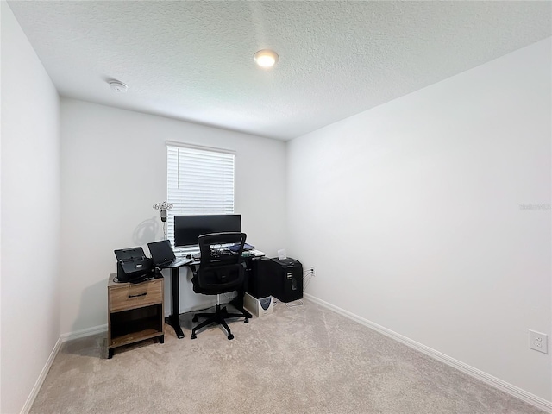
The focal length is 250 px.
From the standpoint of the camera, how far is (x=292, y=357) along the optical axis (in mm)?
2279

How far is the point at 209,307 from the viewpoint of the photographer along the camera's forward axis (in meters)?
3.46

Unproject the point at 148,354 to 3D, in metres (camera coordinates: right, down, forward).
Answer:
(-1.19, 1.37, 2.34)

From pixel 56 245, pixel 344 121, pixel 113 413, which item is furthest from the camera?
pixel 344 121

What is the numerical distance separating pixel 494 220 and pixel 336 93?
1753 mm

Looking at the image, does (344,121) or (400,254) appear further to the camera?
(344,121)

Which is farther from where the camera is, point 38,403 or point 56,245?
point 56,245

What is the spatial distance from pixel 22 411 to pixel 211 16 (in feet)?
9.03

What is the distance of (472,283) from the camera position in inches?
82.0

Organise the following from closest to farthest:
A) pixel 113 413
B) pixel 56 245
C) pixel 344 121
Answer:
pixel 113 413 < pixel 56 245 < pixel 344 121

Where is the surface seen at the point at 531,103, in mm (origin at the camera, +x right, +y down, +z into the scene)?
(1821, -734, 1783)

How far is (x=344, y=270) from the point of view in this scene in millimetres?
3238

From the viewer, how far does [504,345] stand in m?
1.91

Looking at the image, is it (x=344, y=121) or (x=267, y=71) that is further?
(x=344, y=121)

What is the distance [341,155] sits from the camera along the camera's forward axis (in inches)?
129

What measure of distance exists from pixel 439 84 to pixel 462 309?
199cm

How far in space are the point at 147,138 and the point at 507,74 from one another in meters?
3.52

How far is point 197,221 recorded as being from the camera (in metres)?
3.13

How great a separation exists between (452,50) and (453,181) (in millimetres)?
1028

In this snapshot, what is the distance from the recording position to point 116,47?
5.90 feet

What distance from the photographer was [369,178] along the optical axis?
2.94m

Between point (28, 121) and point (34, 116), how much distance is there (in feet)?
0.41

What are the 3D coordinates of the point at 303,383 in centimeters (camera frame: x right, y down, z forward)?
(21, 137, 195)
